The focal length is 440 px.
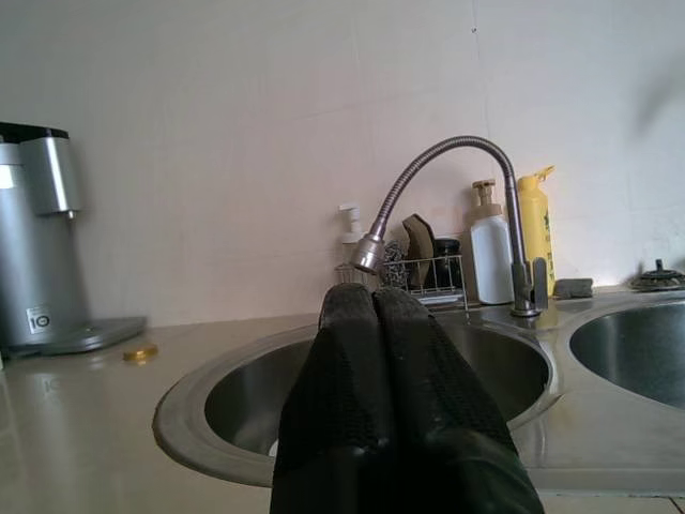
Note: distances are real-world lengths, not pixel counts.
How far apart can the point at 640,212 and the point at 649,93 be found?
174mm

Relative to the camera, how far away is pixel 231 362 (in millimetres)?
571

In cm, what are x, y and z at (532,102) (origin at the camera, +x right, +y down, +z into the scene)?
(29.2, -23.6, 66.9)

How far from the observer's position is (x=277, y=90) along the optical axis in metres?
0.765

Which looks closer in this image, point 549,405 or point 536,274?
point 549,405

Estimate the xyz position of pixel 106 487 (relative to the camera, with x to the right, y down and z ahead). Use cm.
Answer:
(-16.9, 16.6, 30.7)

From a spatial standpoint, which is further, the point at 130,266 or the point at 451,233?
the point at 130,266

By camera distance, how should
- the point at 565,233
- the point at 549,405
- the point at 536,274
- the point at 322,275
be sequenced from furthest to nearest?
the point at 322,275, the point at 565,233, the point at 536,274, the point at 549,405

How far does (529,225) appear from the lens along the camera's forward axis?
0.641 m

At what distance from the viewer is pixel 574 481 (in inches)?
9.56

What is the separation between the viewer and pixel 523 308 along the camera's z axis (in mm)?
592

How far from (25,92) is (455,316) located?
945mm

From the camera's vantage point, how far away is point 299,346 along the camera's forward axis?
63.3 cm

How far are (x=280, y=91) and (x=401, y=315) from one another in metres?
0.757

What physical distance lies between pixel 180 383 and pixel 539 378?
395 millimetres

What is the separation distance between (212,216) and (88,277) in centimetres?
31.0

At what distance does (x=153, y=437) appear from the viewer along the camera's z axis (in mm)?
378

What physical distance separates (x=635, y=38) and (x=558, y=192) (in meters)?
0.243

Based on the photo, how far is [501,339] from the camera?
0.546 metres

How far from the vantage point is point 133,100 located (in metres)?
0.837

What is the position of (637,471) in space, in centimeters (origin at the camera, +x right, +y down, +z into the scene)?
(16.6, 12.3, 24.3)

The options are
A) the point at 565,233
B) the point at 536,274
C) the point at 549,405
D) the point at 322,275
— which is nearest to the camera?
the point at 549,405

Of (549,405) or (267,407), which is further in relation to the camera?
(267,407)
